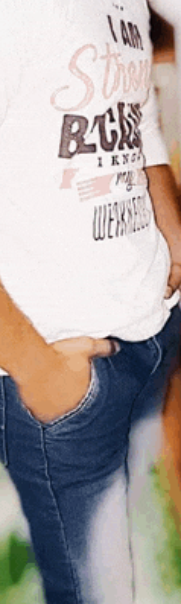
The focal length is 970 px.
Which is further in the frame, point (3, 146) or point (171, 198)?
point (171, 198)

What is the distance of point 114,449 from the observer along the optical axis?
3.86 feet

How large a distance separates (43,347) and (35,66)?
303 mm

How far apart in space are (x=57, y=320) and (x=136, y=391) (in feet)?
0.49

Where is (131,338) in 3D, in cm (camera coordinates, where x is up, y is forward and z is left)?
(-4, 116, -5)

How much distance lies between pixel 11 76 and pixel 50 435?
1.32 ft

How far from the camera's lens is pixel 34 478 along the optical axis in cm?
113

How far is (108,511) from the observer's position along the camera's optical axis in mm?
1178

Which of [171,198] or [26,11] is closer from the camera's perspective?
[26,11]

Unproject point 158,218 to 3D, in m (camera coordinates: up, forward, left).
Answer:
(0.11, 1.23, -0.09)

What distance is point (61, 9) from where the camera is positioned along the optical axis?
1.01 metres

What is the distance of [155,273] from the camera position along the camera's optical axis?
1.18 m

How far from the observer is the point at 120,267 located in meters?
1.13

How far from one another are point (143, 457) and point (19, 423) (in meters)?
0.23

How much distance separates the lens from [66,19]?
1019 millimetres

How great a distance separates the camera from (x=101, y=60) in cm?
106

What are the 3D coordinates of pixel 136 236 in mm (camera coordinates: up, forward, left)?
(78, 1149, -54)

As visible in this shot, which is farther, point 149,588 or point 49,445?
point 149,588

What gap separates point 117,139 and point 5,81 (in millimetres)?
187

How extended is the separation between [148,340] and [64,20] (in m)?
0.40

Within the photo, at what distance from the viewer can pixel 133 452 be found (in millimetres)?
1249
